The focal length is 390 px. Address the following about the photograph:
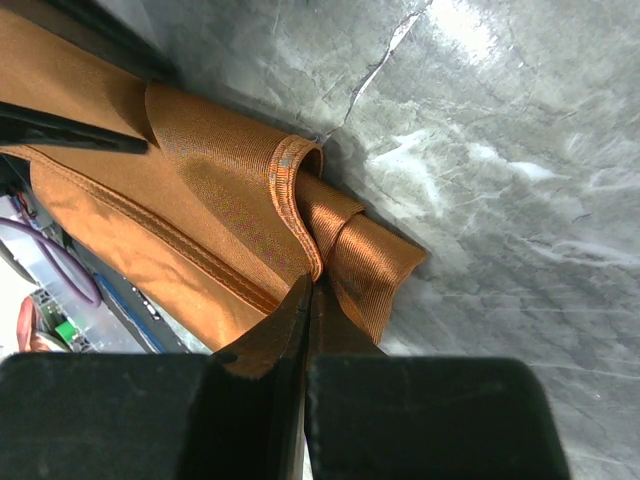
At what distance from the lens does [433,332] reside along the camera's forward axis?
13.1cm

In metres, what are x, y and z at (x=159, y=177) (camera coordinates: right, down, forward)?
(-0.073, -0.026, 0.171)

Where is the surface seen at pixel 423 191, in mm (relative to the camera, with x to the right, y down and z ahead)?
(26, -12, 105)

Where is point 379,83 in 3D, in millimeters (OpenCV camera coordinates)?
(13, -38, 97)

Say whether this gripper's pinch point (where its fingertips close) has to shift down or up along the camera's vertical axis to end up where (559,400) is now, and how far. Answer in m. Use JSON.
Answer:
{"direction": "down", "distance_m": 0.028}

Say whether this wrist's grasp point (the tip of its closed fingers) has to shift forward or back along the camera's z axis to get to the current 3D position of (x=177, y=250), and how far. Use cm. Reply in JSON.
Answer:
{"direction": "forward", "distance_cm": 3.6}

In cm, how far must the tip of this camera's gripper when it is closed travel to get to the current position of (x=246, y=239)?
3.1

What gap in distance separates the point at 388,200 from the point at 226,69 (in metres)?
0.07

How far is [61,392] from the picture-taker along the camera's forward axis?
0.03 metres

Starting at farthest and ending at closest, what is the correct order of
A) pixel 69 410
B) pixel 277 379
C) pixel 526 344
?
pixel 526 344
pixel 277 379
pixel 69 410

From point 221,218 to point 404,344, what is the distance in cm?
8.2

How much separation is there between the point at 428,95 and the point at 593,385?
8.6cm

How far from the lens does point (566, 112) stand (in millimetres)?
75

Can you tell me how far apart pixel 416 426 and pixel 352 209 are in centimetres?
9.0

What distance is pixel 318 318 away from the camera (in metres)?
0.10

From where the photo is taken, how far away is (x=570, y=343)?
0.10 metres

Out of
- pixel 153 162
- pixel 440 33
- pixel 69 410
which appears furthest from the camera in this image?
pixel 153 162

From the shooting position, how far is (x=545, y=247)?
0.09 meters

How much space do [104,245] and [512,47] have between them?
244 millimetres

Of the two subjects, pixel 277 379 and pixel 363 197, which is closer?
pixel 277 379

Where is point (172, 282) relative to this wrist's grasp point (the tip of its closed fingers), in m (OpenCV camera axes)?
(-0.077, 0.005, 0.060)

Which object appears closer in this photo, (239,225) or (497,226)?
(497,226)

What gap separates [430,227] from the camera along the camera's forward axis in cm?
10.9

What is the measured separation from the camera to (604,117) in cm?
7.2

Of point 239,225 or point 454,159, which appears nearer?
point 454,159

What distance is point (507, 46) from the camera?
75 mm

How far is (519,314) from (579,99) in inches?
2.25
